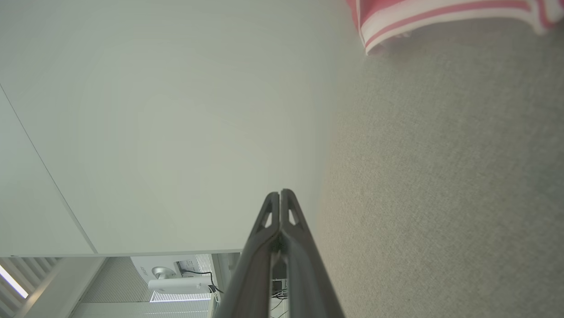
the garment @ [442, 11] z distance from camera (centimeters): 13
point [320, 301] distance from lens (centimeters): 6
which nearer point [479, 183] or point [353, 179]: point [479, 183]
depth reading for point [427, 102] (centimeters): 16
